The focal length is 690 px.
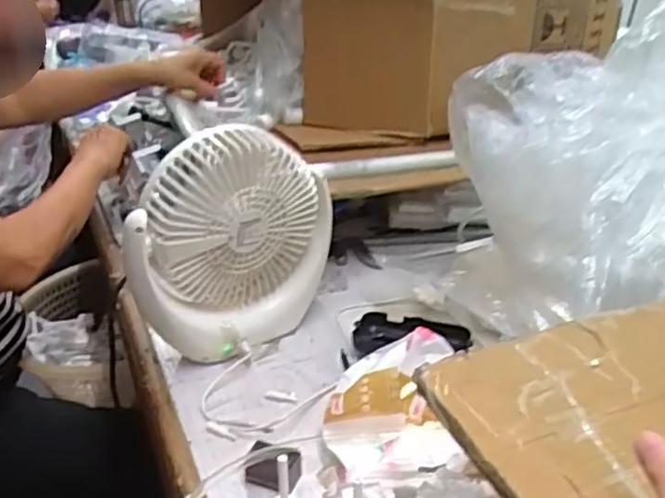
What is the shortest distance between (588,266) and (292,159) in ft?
0.897

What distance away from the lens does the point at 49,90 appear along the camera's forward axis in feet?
3.099

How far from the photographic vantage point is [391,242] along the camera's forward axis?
2.916 feet

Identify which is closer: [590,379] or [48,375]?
[590,379]

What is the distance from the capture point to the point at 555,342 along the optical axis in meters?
0.447

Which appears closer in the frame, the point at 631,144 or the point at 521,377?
the point at 521,377

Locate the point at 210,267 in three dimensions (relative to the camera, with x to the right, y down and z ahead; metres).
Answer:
(-0.111, 0.017, 0.626)

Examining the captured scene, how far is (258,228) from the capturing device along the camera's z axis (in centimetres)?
63.0

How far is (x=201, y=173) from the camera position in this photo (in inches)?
22.75

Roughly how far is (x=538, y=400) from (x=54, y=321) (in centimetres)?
91.4

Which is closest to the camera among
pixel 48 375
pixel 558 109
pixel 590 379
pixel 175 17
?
pixel 590 379

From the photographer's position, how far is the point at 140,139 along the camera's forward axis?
1.003 metres

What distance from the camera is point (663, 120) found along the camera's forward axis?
1.778 feet

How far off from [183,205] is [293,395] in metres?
0.195

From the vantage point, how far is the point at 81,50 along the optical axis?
1.568 m

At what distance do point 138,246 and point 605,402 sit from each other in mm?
389

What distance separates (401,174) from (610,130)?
276 millimetres

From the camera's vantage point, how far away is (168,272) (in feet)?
2.006

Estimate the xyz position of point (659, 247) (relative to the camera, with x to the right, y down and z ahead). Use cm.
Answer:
(24.6, -0.1, 51.4)

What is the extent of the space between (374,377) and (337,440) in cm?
5.8

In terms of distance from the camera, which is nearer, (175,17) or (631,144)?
(631,144)

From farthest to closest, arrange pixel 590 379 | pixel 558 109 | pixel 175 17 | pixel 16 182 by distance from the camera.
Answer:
pixel 175 17
pixel 16 182
pixel 558 109
pixel 590 379

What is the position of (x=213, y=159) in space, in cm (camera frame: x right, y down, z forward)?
(-10.3, -7.8, 59.4)
